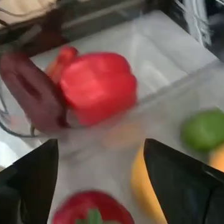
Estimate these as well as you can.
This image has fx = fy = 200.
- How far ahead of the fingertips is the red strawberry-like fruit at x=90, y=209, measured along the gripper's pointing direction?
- Approx. 1.4 cm.
